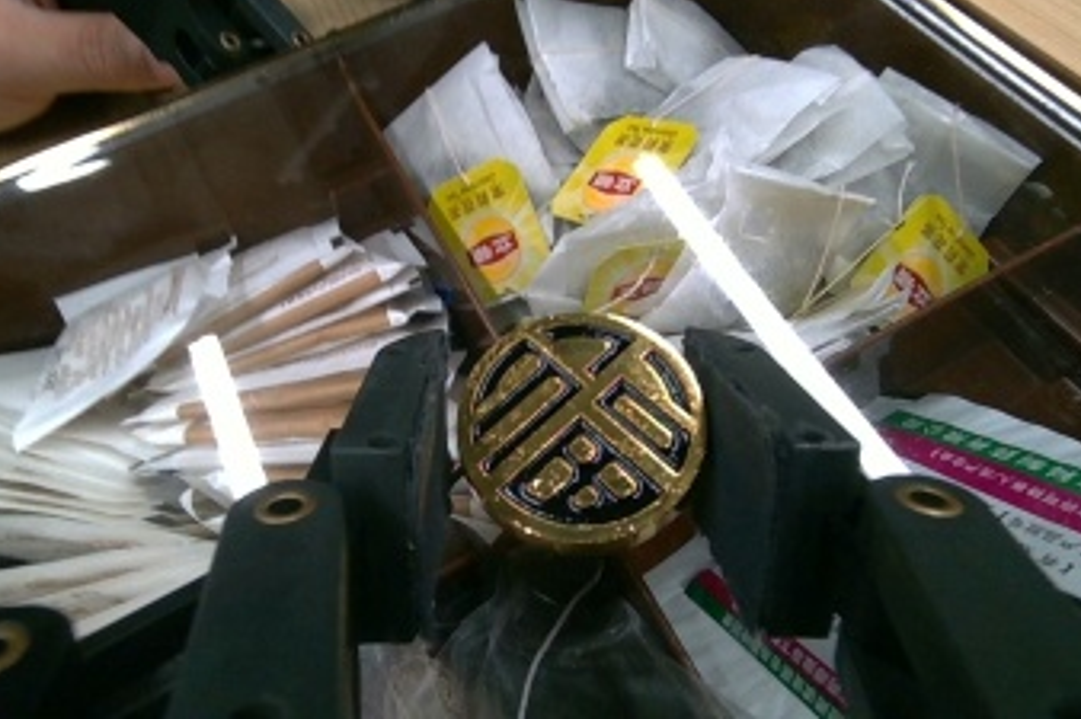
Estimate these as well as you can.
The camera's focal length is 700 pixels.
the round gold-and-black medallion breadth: 1.2 in
